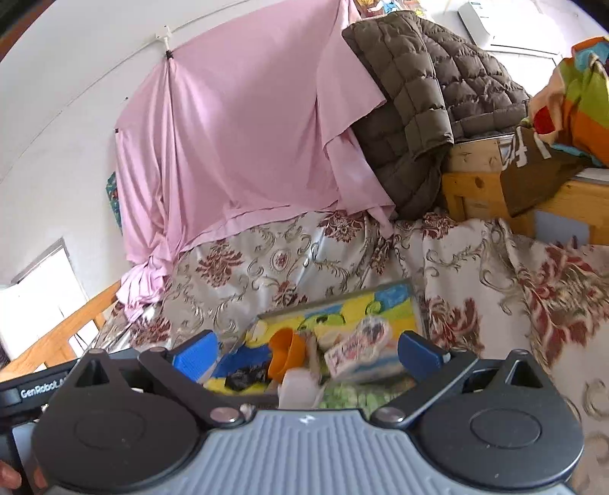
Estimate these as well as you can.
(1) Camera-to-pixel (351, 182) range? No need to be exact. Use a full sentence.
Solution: The distance from the camera to pixel (351, 182) is 78cm.
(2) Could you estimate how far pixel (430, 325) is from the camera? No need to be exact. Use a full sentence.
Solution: Looking through the camera, pixel (430, 325) is about 36cm away.
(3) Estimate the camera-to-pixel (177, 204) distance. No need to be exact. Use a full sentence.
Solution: From the viewpoint of this photo, pixel (177, 204) is 106cm away.
